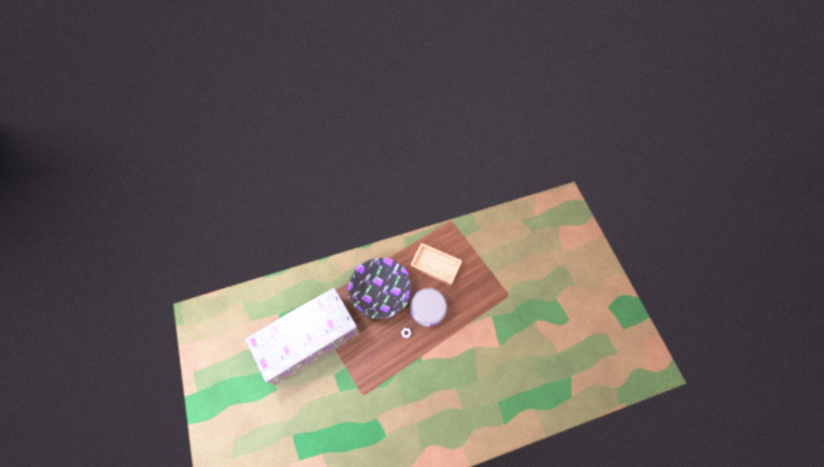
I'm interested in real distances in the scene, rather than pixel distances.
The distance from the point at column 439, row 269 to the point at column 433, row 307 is 10.9 cm.
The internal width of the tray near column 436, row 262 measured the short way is 5.6 cm.
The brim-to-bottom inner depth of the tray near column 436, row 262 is 1.3 cm.
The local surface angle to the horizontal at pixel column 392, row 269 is 42 degrees.
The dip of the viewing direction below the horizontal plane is 66 degrees.
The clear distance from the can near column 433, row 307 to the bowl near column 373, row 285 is 0.8 cm.
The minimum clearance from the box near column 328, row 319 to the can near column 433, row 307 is 12.8 cm.
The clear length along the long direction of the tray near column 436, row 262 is 10.1 cm.
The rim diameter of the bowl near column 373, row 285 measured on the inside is 13.9 cm.
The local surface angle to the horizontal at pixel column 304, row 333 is 0 degrees.
